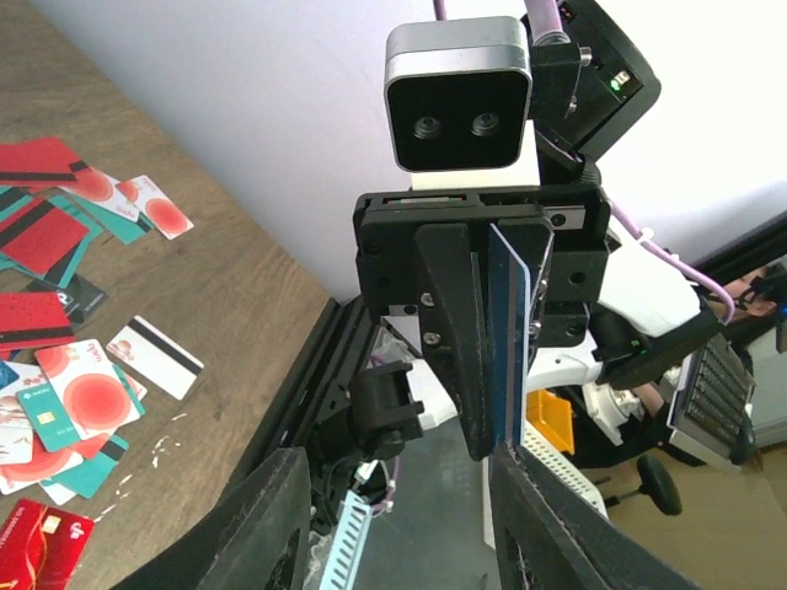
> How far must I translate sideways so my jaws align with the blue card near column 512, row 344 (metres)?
From here, 0.033 metres to the right.
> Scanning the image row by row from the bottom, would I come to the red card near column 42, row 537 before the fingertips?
Yes.
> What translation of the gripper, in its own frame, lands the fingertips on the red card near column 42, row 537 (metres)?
The gripper should go 0.252 metres to the left, 0.223 metres down and 0.163 metres forward.
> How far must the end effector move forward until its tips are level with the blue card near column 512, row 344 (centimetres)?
5.2 centimetres from the fingertips.
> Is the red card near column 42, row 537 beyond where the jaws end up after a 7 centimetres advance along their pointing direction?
Yes.
